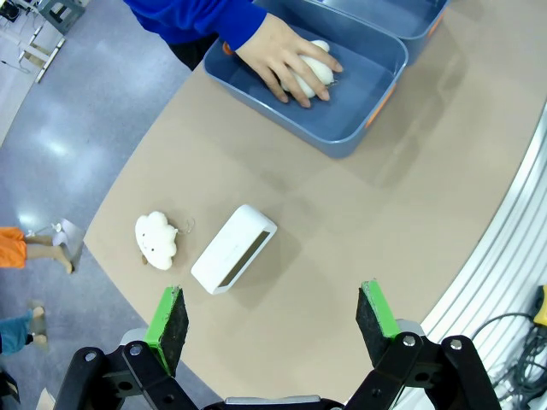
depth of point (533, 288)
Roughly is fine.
47 cm
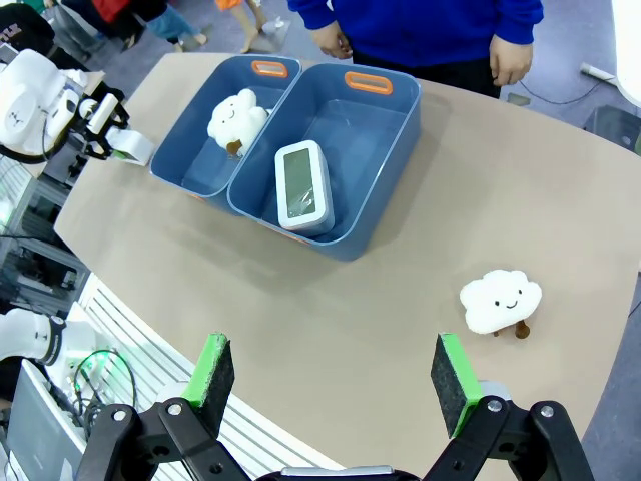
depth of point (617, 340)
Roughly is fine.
35 cm
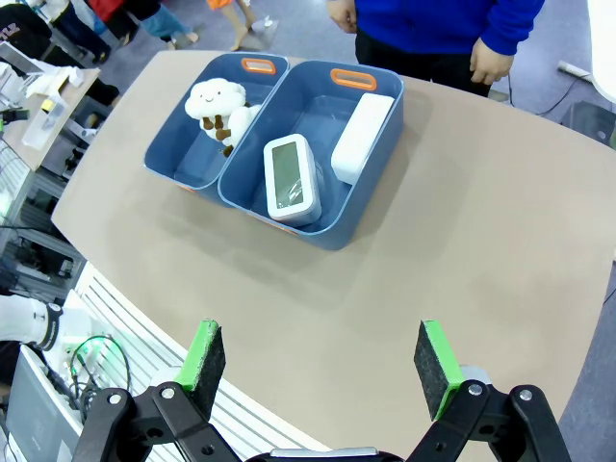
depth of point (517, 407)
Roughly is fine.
8 cm
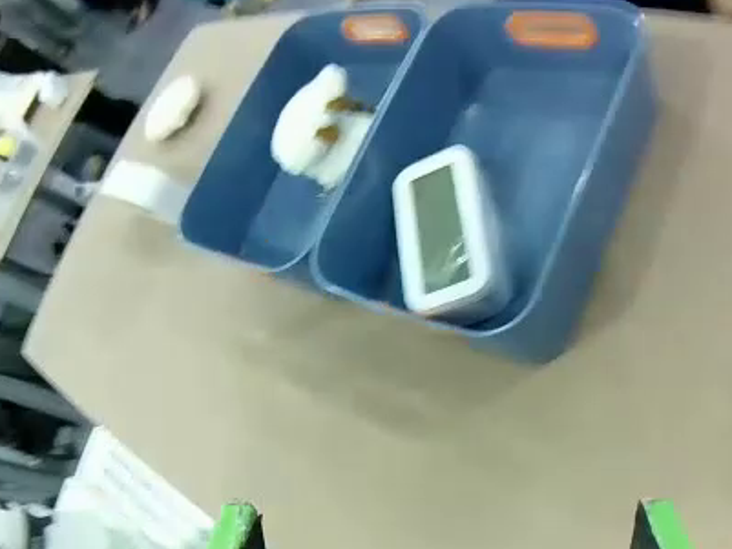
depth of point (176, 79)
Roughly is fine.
100 cm
